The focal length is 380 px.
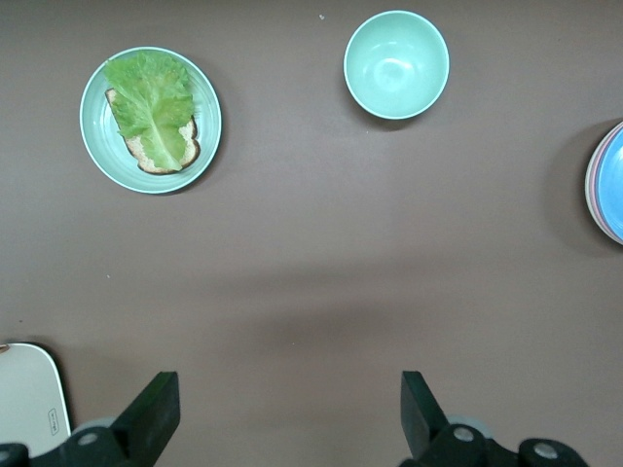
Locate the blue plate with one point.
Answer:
(612, 186)

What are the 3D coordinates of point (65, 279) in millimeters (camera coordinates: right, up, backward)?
(-384, -65, -577)

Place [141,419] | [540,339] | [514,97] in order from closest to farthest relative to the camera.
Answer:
[141,419] → [514,97] → [540,339]

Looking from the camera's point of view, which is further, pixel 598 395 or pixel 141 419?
pixel 598 395

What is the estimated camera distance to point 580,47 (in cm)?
52.1

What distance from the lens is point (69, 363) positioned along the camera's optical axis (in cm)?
59.3

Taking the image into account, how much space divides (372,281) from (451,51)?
0.35 meters

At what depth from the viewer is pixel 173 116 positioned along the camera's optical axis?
522mm

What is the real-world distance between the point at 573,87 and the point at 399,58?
25.1cm

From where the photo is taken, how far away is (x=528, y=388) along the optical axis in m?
0.58

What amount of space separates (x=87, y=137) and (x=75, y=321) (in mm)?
283

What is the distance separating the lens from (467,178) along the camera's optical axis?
0.55 m

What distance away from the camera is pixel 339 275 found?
564 millimetres

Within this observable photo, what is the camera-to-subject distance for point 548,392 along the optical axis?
57.7 centimetres

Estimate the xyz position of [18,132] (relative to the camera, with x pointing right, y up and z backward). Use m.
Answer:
(-0.437, 0.155, -0.553)

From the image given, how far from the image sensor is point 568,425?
582mm

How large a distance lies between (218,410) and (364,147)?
464 mm

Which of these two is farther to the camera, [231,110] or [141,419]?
[231,110]
